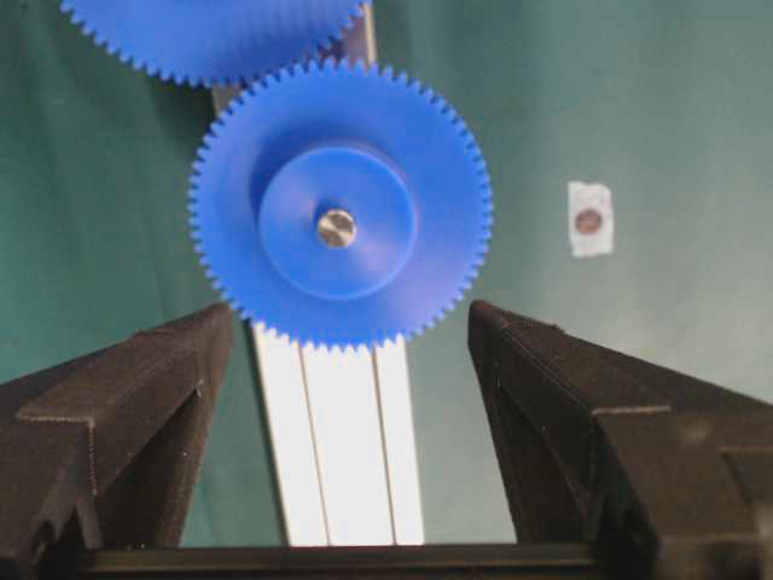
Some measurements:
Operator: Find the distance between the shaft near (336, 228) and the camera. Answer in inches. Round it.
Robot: 8in
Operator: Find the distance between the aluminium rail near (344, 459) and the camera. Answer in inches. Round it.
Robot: 14in
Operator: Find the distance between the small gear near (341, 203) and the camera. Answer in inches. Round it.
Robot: 8in
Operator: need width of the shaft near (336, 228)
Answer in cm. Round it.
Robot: 1cm
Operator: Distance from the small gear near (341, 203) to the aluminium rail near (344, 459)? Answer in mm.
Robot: 187mm
